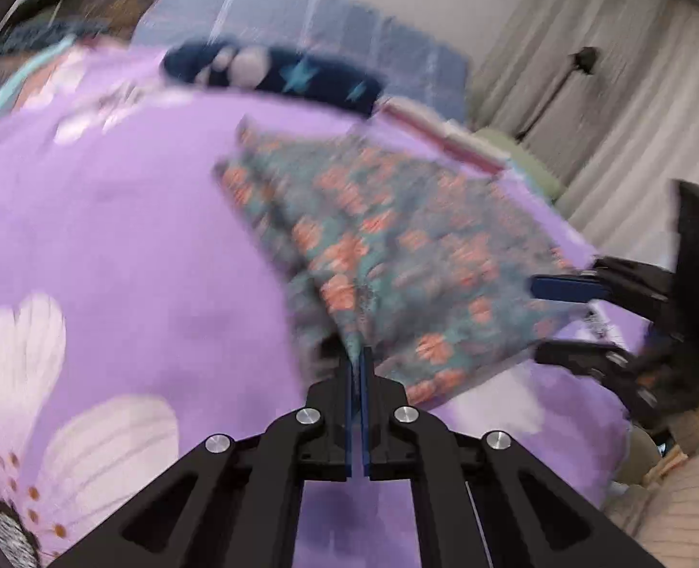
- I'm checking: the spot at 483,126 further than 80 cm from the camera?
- yes
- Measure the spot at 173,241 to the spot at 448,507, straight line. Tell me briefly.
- 16.7 cm or so.
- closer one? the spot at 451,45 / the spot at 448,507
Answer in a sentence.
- The spot at 448,507 is closer.
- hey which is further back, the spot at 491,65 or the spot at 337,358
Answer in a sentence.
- The more distant is the spot at 491,65.
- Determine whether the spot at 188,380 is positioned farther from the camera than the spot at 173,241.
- no
